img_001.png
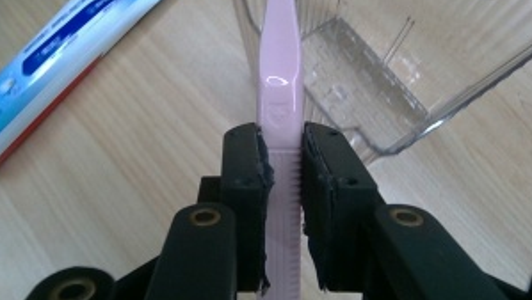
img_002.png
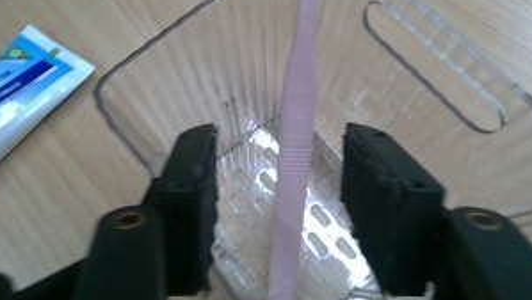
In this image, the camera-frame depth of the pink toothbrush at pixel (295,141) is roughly 139 mm.
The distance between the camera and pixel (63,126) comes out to 219 mm.
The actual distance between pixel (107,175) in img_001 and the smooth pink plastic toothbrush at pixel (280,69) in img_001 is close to 190 mm.
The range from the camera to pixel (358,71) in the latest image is 209 mm.
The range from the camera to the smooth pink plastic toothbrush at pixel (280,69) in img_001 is 94 mm.
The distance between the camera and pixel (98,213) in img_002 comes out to 202 mm.
